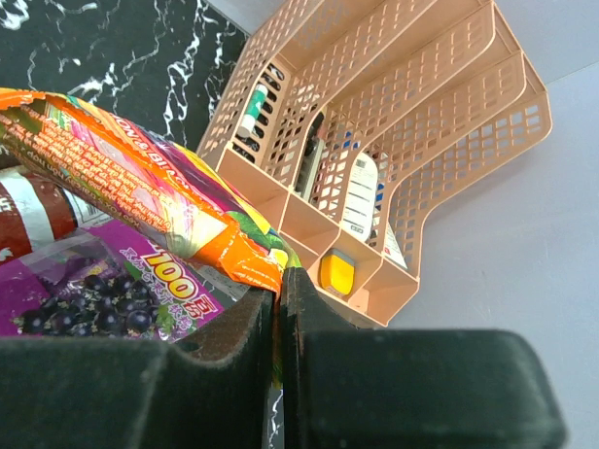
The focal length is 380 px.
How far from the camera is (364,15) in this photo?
1.582ft

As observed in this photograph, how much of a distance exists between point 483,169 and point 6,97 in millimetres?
542

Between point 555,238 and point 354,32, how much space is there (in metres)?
0.37

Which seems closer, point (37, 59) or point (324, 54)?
point (37, 59)

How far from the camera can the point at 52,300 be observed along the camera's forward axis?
0.23 m

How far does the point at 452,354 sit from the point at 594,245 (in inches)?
20.87

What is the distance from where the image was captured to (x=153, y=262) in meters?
0.28

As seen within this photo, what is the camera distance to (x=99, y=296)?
25.1 centimetres

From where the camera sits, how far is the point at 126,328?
25.4 cm

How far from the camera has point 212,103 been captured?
48.0cm

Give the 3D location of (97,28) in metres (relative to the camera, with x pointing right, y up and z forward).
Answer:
(-0.212, 0.206, 0.403)

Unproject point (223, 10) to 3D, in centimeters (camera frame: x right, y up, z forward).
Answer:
(-10.8, 30.3, 54.3)

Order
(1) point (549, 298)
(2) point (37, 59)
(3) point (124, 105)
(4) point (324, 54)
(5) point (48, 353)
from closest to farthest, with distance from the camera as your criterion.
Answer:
(5) point (48, 353) < (2) point (37, 59) < (3) point (124, 105) < (1) point (549, 298) < (4) point (324, 54)

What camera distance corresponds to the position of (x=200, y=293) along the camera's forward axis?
0.984 feet

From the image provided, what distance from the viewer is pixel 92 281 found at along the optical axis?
0.823ft

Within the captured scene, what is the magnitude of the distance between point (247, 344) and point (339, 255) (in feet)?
1.36

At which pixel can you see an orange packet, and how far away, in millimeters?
(138, 180), 119 millimeters

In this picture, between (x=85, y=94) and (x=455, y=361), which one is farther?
(x=85, y=94)
